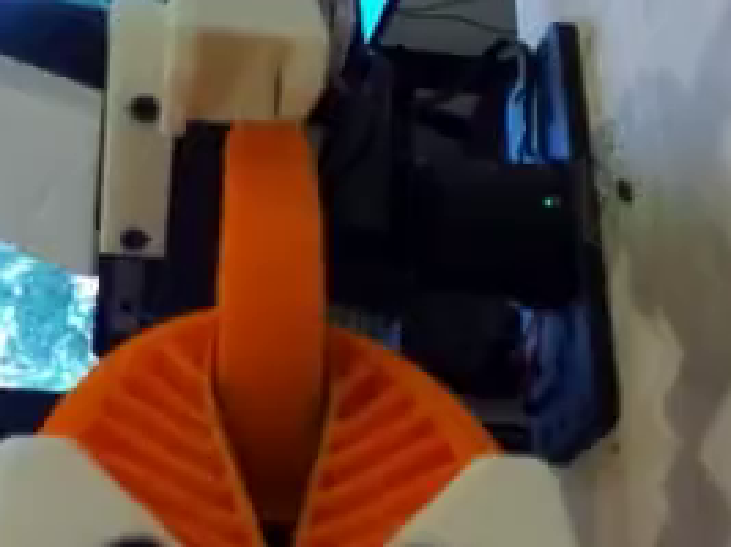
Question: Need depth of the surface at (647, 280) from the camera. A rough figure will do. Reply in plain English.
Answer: From where the picture was taken, the surface at (647, 280) is about 0.39 m away.

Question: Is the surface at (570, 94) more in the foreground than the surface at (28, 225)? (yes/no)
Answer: No.

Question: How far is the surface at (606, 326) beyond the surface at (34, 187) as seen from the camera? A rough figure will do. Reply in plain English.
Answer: The additional distance from the camera to the surface at (606, 326), beyond the surface at (34, 187), is 0.11 m.

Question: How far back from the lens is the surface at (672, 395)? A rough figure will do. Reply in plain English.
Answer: From the look of it, the surface at (672, 395) is 0.36 m from the camera.

